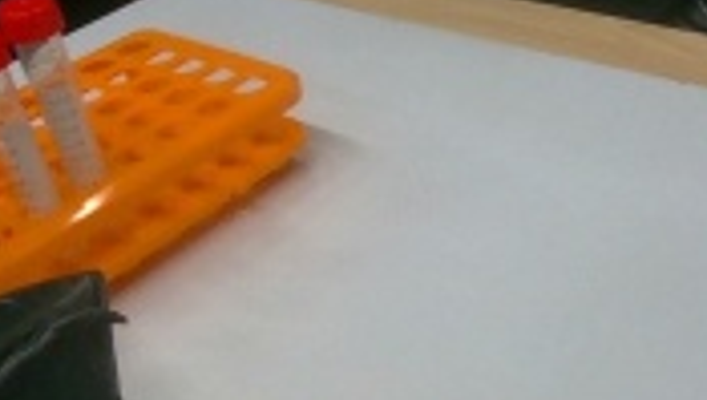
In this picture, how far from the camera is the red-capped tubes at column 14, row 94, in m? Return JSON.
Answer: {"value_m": 0.329}
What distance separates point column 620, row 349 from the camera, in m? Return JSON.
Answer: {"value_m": 0.305}
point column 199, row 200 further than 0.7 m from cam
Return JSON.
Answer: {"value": false}
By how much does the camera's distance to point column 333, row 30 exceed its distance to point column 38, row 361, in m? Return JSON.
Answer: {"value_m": 0.498}
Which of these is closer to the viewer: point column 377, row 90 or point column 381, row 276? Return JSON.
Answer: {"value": "point column 381, row 276"}
